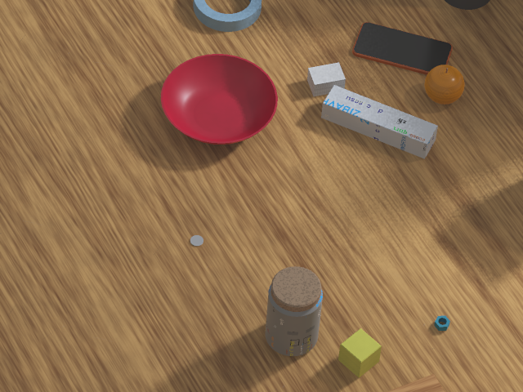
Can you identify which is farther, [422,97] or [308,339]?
[422,97]

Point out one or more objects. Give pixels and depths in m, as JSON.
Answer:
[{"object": "nut", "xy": [444, 320], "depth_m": 3.299}, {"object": "block", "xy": [325, 78], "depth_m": 3.538}]

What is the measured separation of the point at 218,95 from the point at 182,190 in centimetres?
19.1

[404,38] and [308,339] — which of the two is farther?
[404,38]

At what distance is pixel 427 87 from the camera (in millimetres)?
3529

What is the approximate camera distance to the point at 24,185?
3420mm

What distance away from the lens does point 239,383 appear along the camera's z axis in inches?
126.89

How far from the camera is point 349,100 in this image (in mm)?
3504

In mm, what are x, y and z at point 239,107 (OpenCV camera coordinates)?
(-33, -136, 3527)

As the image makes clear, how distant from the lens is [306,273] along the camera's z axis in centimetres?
319.1

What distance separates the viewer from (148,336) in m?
3.264

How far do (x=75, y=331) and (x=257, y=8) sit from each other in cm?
66.2

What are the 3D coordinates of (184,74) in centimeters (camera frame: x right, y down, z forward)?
(-11.9, -18.6, 352.9)

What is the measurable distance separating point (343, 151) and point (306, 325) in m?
0.390

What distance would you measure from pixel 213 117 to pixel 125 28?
22.8 centimetres

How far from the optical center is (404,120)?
3.484 metres

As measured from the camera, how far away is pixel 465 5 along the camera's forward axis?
12.042 ft
